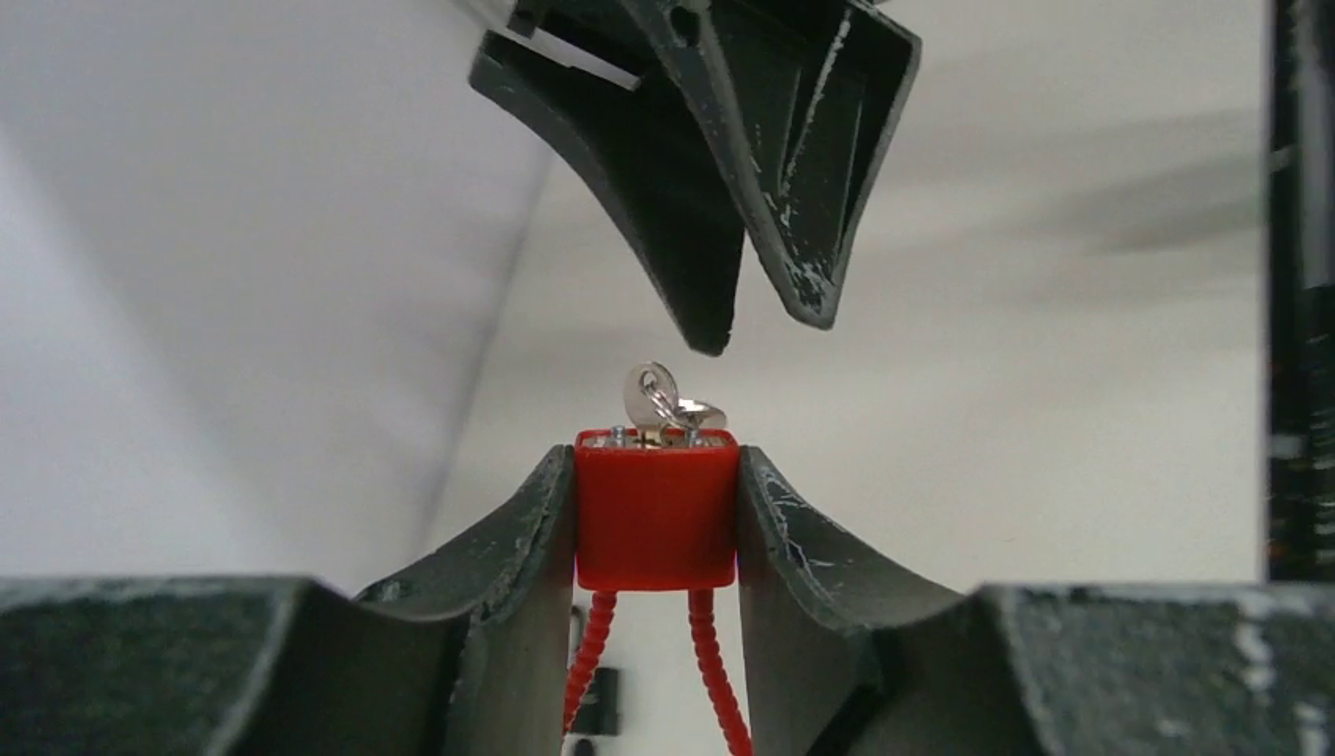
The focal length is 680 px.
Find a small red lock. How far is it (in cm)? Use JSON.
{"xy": [655, 492], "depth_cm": 13.3}
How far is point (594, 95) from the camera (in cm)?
21.5
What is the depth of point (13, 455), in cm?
49.5
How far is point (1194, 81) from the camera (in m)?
0.444
